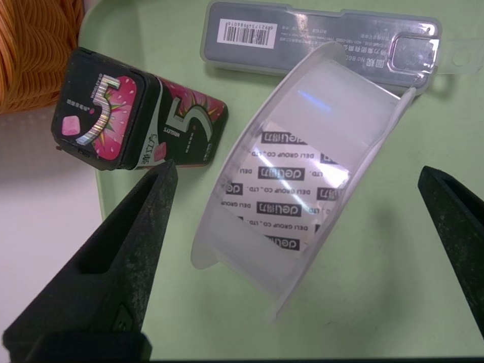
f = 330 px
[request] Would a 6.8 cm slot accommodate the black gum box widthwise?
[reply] yes
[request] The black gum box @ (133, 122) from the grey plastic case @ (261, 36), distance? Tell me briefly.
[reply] approx 8.9 cm
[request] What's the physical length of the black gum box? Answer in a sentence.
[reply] I make the black gum box about 8.3 cm.
